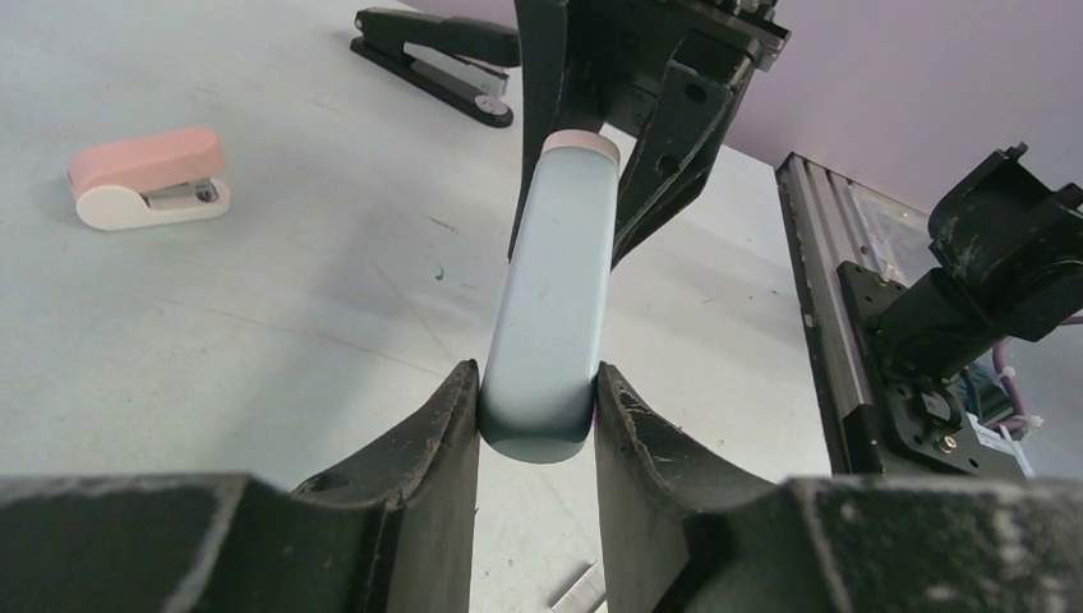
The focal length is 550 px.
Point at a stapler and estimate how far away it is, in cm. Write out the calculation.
Location: (144, 184)
Edges: (142, 137), (154, 225)
Apparent span = sqrt((154 - 142)^2 + (225 - 137)^2) = 89 px
True span: about 4.2 cm
Depth = focal length * true span / apparent span = 550 * 4.2 / 89 = 26.0 cm
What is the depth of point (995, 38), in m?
0.533
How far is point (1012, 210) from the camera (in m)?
0.321
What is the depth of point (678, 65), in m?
0.161
